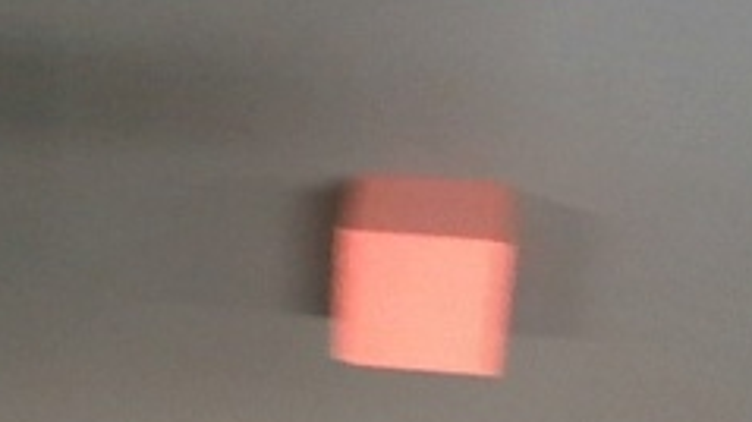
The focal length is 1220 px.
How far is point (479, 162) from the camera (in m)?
0.515
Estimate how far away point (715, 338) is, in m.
0.544
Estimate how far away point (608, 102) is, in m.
0.498
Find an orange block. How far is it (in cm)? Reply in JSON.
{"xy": [423, 244], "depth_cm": 46.7}
